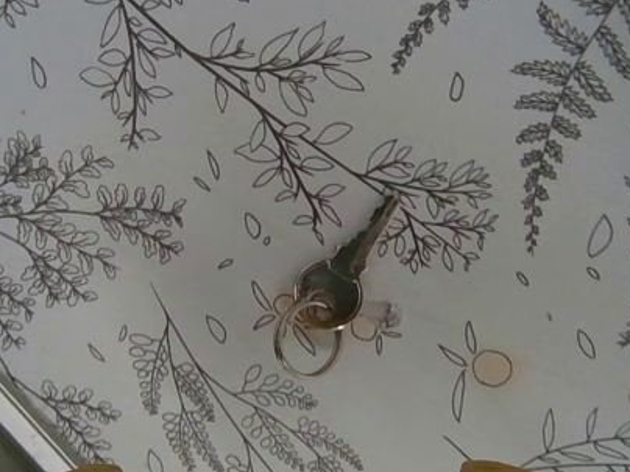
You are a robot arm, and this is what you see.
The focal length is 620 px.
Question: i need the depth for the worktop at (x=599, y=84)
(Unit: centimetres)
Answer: Close to 11.5 centimetres.

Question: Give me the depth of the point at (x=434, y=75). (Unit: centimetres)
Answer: Approximately 11.5 centimetres.

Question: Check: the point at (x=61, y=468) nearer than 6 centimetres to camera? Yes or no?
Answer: no

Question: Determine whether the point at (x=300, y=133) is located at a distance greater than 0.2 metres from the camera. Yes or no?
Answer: no

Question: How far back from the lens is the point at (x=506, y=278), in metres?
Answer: Close to 0.123 metres.

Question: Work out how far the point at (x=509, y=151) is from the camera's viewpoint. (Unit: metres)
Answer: The point at (x=509, y=151) sits about 0.118 metres away.

